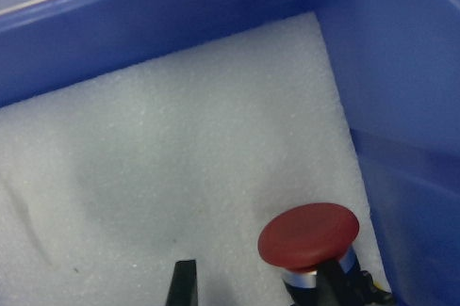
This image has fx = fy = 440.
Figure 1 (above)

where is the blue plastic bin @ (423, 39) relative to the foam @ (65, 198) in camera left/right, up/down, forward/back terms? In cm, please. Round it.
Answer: 11 cm right, 5 cm up, 6 cm back
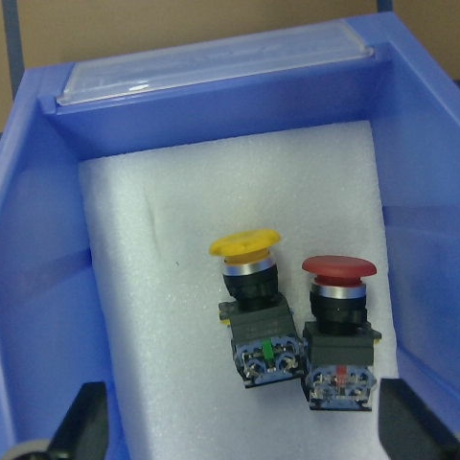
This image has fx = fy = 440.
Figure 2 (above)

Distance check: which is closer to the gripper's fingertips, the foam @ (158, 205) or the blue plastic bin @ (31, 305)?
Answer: the blue plastic bin
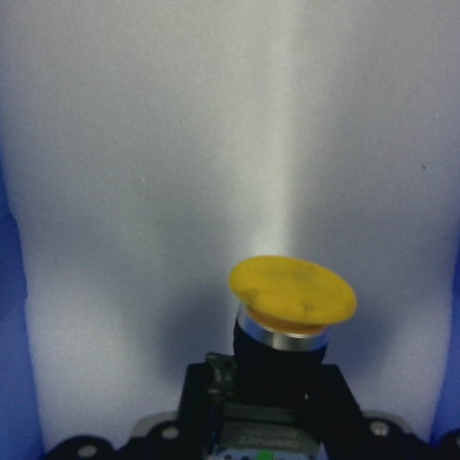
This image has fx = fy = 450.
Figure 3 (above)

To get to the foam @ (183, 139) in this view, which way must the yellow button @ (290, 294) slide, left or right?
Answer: left
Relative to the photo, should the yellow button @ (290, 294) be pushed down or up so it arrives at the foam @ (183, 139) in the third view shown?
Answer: up
